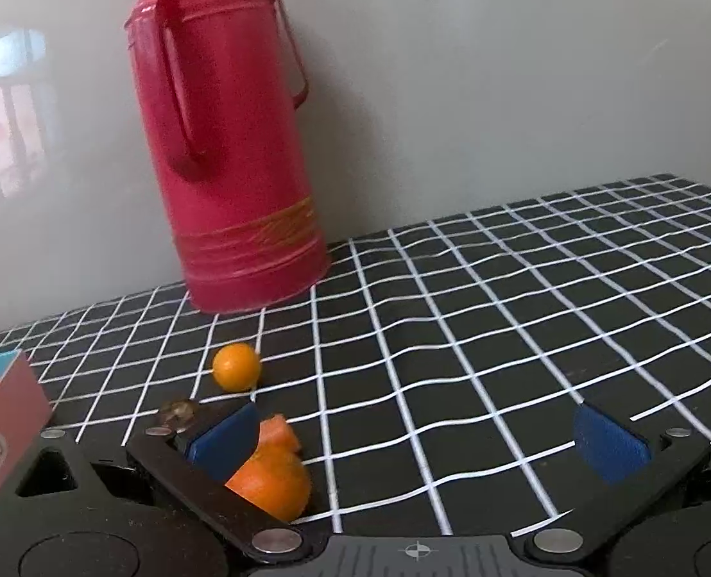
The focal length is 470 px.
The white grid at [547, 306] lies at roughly 33.3 centimetres from the camera.
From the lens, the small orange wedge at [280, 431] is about 23.9 centimetres away.
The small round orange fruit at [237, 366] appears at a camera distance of 30.4 centimetres.
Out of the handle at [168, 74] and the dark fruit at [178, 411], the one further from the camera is the handle.
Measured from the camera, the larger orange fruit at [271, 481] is 19.5 centimetres away.
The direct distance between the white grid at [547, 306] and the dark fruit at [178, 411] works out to 26.3 centimetres.
